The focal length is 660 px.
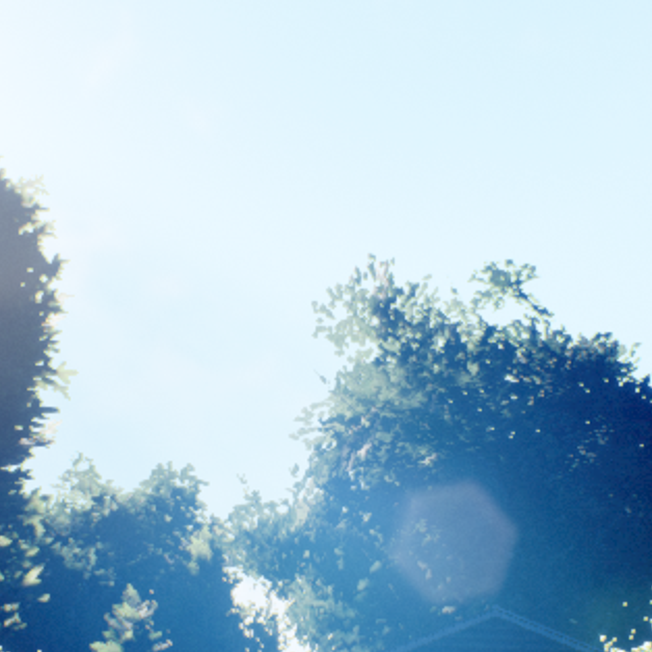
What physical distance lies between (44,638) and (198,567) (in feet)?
45.9

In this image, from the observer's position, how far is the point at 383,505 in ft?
94.9

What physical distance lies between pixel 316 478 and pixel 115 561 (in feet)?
126

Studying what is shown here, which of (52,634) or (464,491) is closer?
(464,491)

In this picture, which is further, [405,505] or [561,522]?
[561,522]

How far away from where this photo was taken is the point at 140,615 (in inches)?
1661

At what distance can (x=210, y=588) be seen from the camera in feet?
186

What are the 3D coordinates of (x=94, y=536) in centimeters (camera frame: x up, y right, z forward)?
(-2268, -2461, 6711)

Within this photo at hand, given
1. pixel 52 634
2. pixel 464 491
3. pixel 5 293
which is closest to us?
pixel 5 293

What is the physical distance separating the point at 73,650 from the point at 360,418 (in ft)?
127

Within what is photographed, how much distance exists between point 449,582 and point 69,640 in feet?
132

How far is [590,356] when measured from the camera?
123 ft

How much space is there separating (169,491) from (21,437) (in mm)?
66302

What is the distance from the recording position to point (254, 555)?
33.2m

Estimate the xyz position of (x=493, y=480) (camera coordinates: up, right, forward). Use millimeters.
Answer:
(-7599, 7988, 31161)

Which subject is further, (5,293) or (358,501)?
(358,501)

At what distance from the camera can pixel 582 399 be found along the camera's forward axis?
33.8 metres

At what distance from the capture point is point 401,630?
28.9m

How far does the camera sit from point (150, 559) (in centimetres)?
5891

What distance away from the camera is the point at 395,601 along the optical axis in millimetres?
27259

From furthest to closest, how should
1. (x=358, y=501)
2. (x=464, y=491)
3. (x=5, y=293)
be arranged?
(x=464, y=491) → (x=358, y=501) → (x=5, y=293)

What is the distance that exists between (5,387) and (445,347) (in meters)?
25.1

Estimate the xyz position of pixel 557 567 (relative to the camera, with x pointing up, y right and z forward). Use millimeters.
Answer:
(-12711, 12016, 33127)
